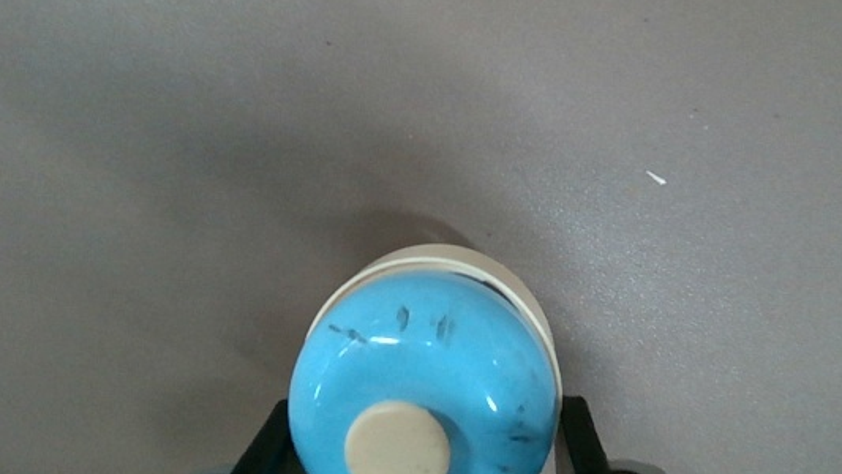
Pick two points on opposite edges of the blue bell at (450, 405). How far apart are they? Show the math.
True size ~ 5.5 cm
Edge pixels: (309, 335), (547, 454)
Size in pixels = sqrt((547 - 309)**2 + (454 - 335)**2) = 266 px
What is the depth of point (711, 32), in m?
0.18
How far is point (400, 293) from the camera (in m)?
0.13
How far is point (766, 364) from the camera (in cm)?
18.3
